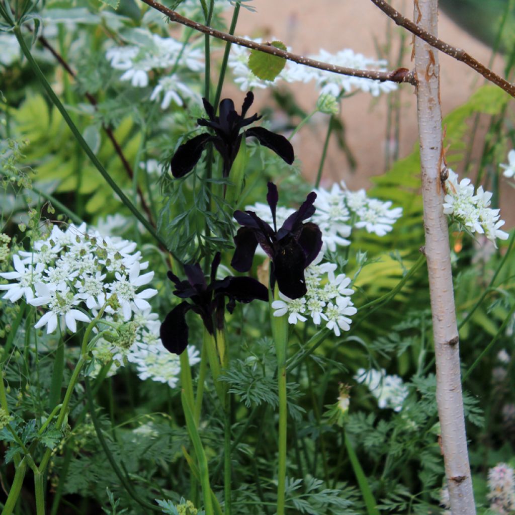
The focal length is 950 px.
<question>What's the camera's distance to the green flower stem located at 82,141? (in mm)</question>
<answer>~617 millimeters</answer>
